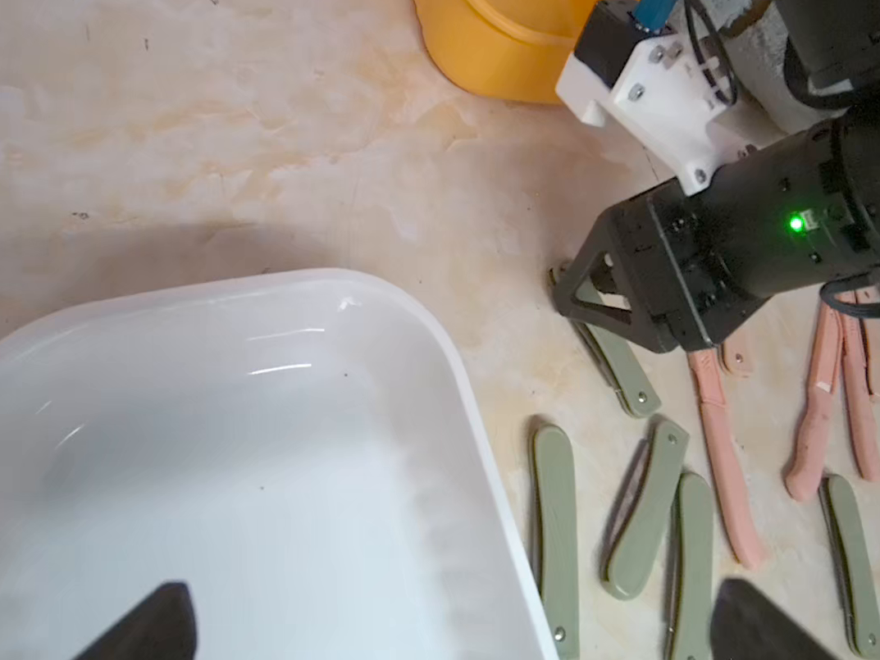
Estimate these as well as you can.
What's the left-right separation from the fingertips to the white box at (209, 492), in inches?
left 3.7
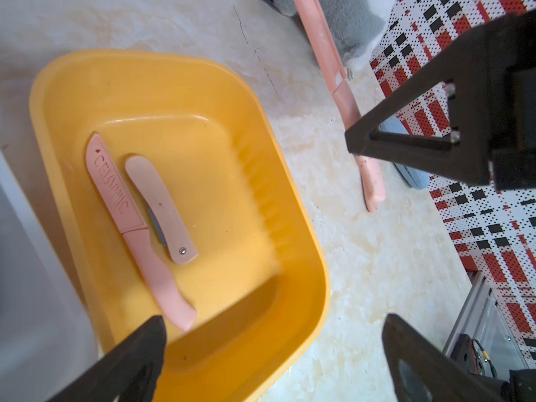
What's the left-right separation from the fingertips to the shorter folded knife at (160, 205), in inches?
left 3.9
